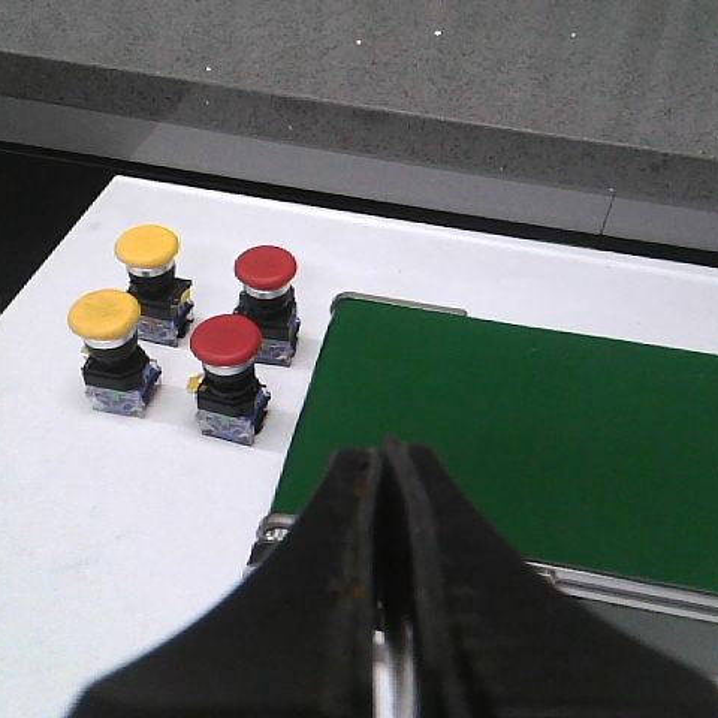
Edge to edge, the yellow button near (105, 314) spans 0.037m.
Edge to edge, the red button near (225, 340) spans 0.037m.
